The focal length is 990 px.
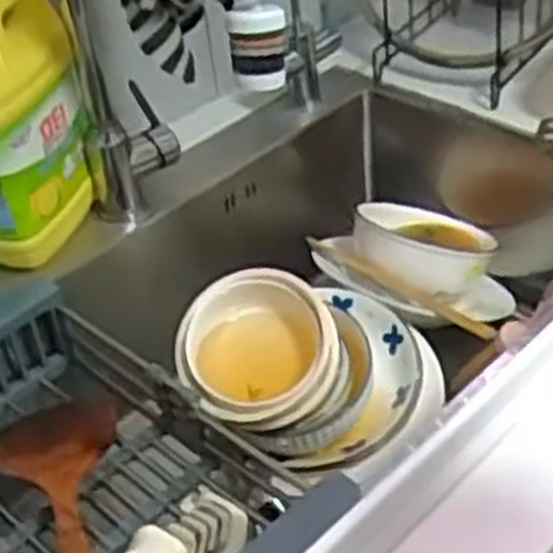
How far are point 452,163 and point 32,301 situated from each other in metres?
0.458

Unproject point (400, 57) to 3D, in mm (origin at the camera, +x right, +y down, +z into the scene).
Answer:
(135, -239, 1074)

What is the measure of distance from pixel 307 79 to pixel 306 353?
0.310 metres

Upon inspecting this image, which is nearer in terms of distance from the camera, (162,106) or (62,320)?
(62,320)

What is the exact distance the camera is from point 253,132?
1002 mm

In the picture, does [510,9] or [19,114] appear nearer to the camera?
[19,114]

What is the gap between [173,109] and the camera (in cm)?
101.7

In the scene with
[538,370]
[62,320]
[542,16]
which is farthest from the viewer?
[542,16]

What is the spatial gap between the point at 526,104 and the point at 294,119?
24.3 centimetres

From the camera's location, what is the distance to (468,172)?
3.429 feet

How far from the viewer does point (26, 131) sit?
2.586 ft

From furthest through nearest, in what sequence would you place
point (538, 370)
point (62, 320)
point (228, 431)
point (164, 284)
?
point (164, 284)
point (62, 320)
point (228, 431)
point (538, 370)

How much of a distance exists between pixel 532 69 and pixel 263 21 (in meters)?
0.423

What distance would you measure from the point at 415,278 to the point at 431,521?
401mm

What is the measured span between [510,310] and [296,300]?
0.965 ft

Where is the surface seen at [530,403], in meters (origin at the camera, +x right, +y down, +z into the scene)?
(0.173, 0.086, 0.676)

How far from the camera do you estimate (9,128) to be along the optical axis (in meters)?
0.780

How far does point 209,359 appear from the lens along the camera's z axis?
0.826 meters

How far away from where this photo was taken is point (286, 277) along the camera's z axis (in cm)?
79.7

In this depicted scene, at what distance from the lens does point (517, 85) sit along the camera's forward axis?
101.2cm

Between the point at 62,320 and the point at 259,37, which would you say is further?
the point at 62,320

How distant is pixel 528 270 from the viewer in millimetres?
1064

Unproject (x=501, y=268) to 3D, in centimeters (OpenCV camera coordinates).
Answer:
(24.2, -0.9, 106.3)
